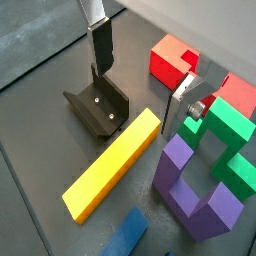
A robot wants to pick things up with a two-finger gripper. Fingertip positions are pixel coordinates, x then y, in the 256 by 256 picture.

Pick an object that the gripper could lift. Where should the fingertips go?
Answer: [[107, 142], [128, 189]]

